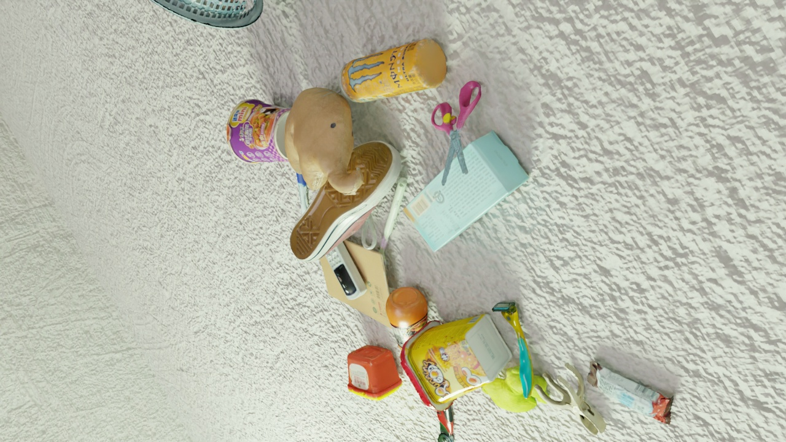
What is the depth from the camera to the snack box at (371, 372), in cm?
103.5
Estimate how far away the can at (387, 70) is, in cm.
71.6
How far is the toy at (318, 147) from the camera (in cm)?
78.8
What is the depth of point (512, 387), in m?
0.797
